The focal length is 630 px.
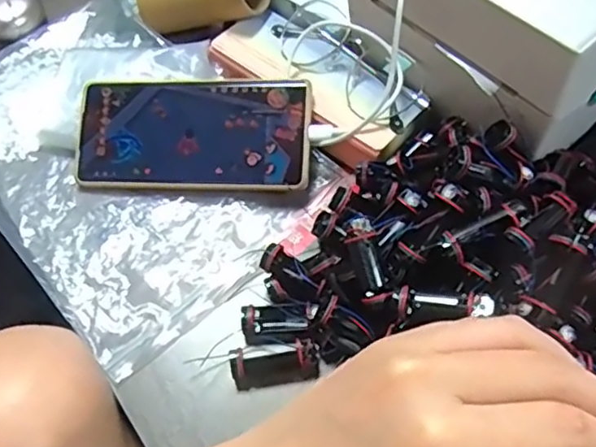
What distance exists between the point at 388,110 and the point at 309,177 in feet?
0.220

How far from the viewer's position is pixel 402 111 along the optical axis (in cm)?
40.9

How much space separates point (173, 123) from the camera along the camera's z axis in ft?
1.399

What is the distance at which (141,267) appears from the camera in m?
0.398

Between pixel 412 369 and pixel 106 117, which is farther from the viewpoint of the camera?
pixel 106 117

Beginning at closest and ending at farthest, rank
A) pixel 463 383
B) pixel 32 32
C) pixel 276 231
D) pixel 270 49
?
pixel 463 383 < pixel 276 231 < pixel 270 49 < pixel 32 32

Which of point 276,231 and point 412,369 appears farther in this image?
point 276,231

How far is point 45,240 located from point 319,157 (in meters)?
0.193

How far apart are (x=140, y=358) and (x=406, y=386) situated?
220 millimetres

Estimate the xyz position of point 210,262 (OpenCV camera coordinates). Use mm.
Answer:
(-56, 25, 398)

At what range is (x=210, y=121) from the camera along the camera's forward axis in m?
0.423

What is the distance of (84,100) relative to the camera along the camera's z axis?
0.444 m

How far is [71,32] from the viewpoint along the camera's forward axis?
0.515m

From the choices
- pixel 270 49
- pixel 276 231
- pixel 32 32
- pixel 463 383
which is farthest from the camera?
pixel 32 32

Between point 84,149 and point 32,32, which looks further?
point 32,32

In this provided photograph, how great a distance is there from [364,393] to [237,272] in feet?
0.658

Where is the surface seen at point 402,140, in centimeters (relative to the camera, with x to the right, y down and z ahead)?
(6.8, -5.5, 41.4)

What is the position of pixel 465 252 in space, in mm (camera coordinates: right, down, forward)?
(88, 15, 333)

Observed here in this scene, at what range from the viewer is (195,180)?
0.416 metres

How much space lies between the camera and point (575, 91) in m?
0.338

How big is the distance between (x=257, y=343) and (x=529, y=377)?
20.0 cm

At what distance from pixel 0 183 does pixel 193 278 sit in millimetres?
164

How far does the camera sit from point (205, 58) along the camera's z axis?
17.96 inches
